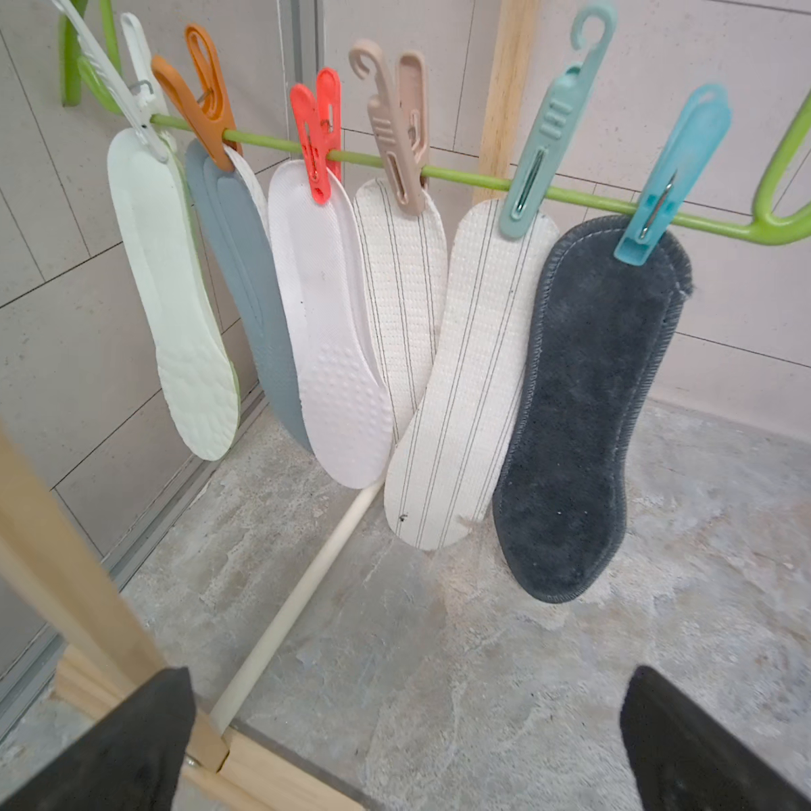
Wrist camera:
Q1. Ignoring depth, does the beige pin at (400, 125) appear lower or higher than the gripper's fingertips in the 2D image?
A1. higher

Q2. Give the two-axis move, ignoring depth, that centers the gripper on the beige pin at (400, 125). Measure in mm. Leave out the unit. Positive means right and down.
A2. [-2, -105]

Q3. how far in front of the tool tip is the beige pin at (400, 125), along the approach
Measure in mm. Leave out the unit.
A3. 140

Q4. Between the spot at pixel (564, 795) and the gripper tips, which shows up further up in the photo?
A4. the gripper tips

